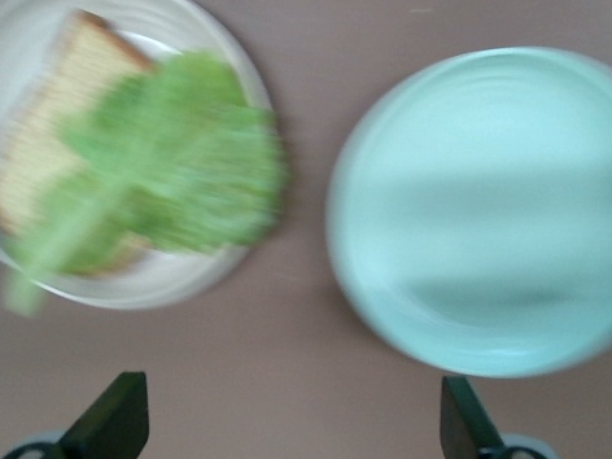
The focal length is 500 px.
Point 464,451 is at a depth of 0.12 m.
The image puts point 218,302 at a depth of 0.35 m.
Of point 278,449 and point 536,134, the camera is closer to point 536,134.
